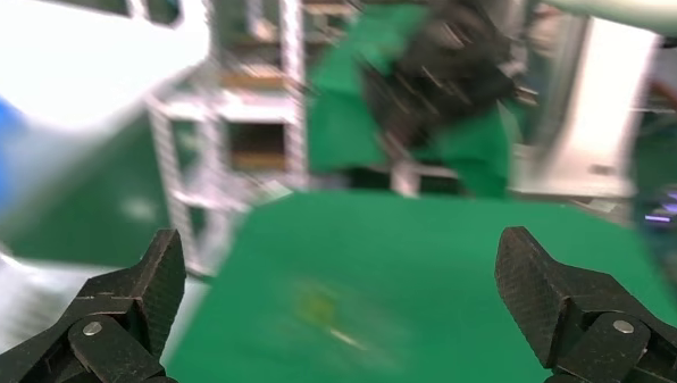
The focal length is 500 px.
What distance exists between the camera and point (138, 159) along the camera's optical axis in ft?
9.23

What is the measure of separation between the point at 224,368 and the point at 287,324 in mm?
96

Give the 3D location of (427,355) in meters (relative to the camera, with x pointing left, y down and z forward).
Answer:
(-0.100, 0.186, 0.561)

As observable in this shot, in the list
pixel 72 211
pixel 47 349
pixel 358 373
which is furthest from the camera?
pixel 72 211

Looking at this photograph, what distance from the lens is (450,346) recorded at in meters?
0.57

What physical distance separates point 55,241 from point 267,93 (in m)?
1.25

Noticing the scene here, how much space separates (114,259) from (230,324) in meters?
1.64

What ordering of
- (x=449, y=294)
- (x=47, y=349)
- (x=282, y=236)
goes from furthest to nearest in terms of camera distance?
(x=282, y=236) > (x=449, y=294) > (x=47, y=349)

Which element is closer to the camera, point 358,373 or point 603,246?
point 358,373

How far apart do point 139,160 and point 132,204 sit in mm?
488

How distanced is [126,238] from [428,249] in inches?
70.62

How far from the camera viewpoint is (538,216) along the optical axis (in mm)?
799

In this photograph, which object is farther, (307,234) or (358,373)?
(307,234)

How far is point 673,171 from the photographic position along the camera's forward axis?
2567mm

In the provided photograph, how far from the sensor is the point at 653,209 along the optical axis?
2.28 m

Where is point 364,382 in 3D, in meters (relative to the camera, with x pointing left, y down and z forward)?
(-0.027, 0.206, 0.528)

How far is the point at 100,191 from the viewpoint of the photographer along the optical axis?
2.51 metres

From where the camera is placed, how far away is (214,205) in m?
1.73

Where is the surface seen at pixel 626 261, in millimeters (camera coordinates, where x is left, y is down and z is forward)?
(-394, 98, 700)

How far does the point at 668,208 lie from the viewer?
2.29m

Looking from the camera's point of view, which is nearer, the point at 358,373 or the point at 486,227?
the point at 358,373

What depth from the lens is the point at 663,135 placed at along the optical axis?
9.505 ft

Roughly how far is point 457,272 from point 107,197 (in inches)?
87.55
